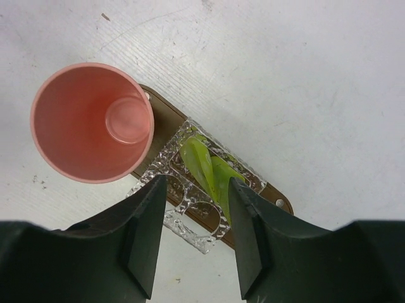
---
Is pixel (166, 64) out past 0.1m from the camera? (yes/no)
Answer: Yes.
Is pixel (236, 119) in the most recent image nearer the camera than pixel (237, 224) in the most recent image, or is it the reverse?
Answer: pixel (237, 224) in the most recent image
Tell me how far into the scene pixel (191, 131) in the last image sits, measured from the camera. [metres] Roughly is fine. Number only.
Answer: 0.23
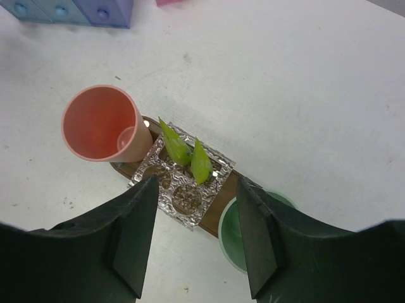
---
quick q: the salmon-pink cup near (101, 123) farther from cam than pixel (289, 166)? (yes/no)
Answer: No.
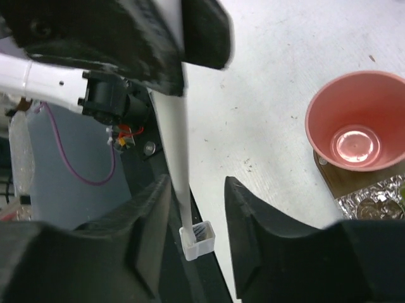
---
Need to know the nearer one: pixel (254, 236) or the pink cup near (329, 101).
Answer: pixel (254, 236)
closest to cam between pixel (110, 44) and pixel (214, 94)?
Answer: pixel (110, 44)
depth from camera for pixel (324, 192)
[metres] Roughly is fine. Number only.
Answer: 0.35
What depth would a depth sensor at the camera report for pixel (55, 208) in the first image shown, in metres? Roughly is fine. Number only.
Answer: 0.34
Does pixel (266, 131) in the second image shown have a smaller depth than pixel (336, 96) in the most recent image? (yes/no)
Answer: No.
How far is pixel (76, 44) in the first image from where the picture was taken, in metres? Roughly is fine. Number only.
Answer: 0.31
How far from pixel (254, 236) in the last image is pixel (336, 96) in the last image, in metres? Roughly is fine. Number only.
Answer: 0.23
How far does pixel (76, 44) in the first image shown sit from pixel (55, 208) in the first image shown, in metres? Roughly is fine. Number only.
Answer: 0.22
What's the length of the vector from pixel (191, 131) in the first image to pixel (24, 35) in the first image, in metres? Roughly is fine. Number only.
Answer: 0.26
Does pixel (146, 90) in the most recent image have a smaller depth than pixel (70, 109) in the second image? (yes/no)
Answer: No.
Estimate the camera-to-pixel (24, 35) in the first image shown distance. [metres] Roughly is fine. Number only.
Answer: 0.31
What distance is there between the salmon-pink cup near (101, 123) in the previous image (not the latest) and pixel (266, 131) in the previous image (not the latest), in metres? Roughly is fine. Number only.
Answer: 0.26
